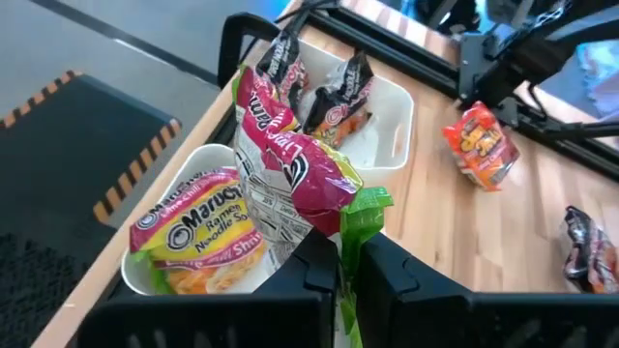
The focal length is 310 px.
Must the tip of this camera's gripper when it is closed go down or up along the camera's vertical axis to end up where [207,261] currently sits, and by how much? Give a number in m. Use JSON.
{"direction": "down", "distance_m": 0.048}

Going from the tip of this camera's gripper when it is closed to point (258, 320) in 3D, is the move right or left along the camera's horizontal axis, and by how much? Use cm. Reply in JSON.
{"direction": "left", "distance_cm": 1.6}

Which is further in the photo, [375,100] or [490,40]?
[490,40]

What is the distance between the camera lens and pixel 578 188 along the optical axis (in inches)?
22.91

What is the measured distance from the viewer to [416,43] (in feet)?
2.086

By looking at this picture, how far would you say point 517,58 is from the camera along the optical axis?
49.2 cm

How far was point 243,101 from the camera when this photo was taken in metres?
0.138

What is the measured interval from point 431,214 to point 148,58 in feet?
4.727

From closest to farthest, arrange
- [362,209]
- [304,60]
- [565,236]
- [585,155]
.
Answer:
[362,209] < [304,60] < [565,236] < [585,155]

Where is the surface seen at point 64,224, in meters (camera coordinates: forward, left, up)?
(0.527, 0.422, -0.081)

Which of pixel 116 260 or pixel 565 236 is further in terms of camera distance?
pixel 565 236

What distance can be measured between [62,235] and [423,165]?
592 mm

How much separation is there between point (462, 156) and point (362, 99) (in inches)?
7.87

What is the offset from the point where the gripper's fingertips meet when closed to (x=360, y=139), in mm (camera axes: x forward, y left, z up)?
(343, -59, 73)

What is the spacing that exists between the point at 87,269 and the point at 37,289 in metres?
0.064

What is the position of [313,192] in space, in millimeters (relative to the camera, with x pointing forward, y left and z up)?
(91, 0, -4)

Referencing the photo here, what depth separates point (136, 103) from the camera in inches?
49.25

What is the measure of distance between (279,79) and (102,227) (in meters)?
0.441

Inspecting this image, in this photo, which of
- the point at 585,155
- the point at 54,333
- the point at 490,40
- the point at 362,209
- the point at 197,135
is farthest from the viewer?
the point at 490,40

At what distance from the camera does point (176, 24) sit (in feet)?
5.074

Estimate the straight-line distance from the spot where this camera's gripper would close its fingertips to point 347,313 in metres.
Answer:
0.028

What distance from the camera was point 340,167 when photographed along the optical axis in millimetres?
97

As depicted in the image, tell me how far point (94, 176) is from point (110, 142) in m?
0.147

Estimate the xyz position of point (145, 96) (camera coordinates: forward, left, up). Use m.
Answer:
(1.298, 0.696, 0.339)

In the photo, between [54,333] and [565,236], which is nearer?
[54,333]

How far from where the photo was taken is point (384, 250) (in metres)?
0.077

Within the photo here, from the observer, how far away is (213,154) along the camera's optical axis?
283 mm
